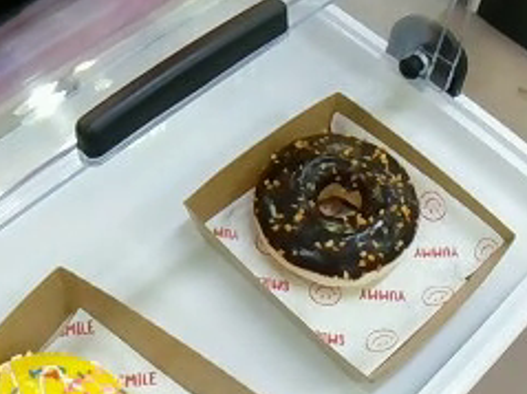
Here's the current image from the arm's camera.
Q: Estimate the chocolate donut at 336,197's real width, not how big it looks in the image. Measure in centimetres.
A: Around 9.2 centimetres across.
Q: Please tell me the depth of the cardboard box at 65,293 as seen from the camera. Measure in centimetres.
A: It's roughly 41.3 centimetres from the lens.
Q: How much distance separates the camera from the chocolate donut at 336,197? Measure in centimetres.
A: Somewhere near 44.0 centimetres.
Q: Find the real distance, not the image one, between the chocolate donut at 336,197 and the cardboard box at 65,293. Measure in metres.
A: ~0.159 metres
